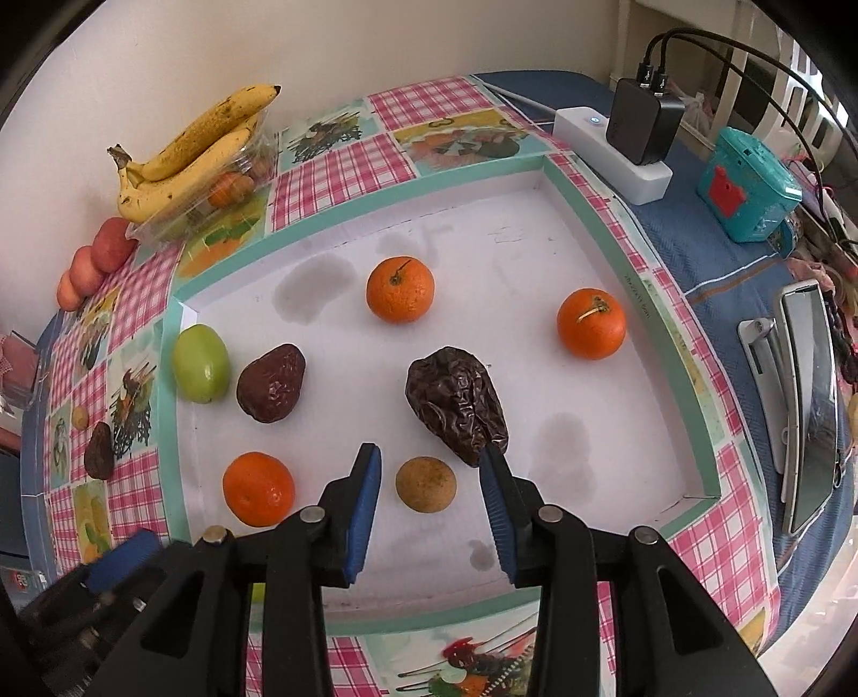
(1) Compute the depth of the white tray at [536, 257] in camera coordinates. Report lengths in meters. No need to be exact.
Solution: 0.18 m
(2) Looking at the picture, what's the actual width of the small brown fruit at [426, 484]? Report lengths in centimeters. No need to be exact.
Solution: 3 cm
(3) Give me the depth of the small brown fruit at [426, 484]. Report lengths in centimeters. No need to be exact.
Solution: 13 cm
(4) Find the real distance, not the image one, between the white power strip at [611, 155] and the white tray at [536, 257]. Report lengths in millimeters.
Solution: 128 mm
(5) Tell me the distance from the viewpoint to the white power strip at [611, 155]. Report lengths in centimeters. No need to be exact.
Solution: 19 cm
